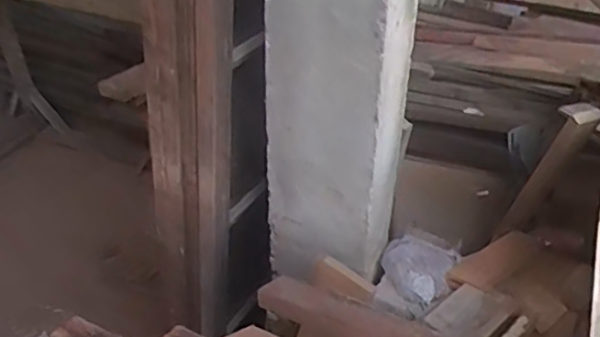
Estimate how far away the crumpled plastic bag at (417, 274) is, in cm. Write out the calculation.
Endpoints: (430, 234), (400, 315)
True size ≈ 17.0 cm
Size in the image = sqrt((430 - 400)^2 + (315 - 234)^2) = 86 px
Focal length ≈ 600 px
Depth = focal length * true size / size in the image = 600 * 17.0 / 86 = 118.6 cm
